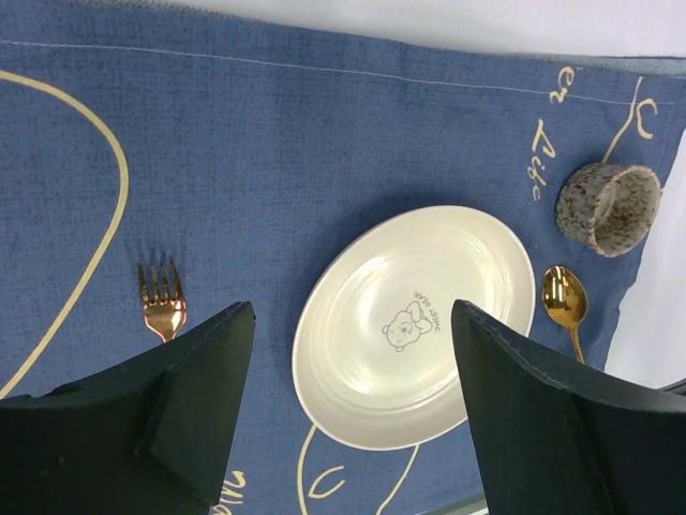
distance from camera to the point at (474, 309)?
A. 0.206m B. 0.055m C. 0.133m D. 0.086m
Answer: C
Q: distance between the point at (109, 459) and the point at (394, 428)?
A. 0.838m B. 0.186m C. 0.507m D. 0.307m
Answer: D
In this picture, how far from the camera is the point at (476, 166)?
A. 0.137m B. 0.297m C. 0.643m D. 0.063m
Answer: B
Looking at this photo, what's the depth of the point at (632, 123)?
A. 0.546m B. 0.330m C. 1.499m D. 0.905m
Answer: B
